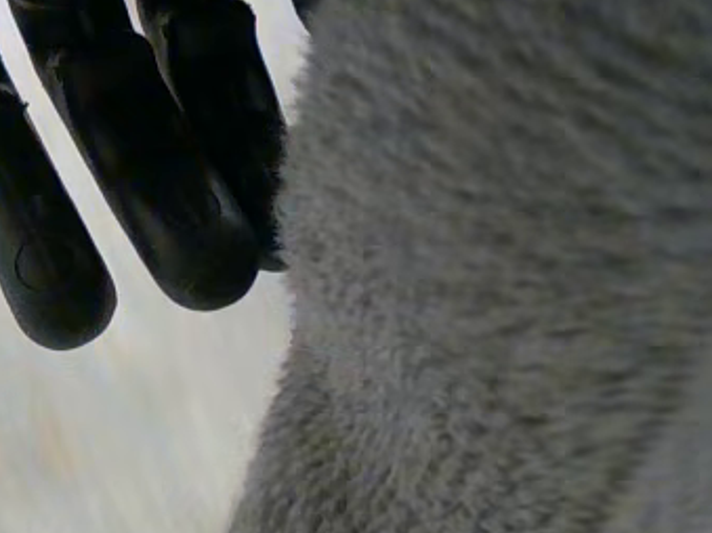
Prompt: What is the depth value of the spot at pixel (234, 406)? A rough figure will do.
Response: 67 centimeters

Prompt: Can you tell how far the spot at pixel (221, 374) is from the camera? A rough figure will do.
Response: 68 centimeters

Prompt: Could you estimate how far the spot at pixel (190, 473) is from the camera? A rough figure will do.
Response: 65 centimeters

